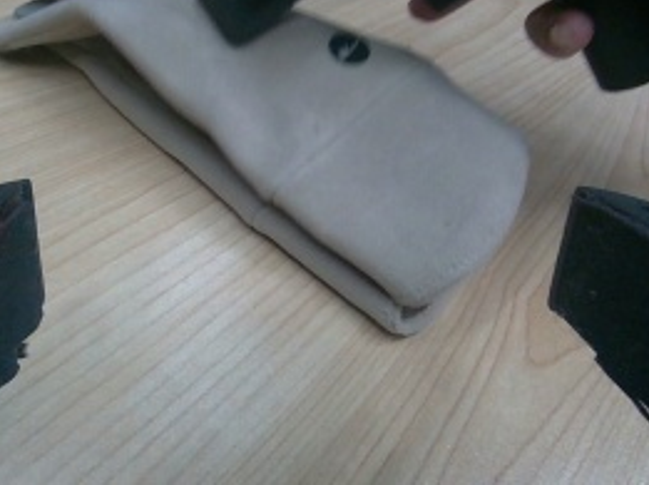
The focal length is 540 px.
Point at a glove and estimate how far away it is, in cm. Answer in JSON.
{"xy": [341, 150], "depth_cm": 17.5}
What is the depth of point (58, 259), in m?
0.166
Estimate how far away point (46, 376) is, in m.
0.137
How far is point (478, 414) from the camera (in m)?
0.140
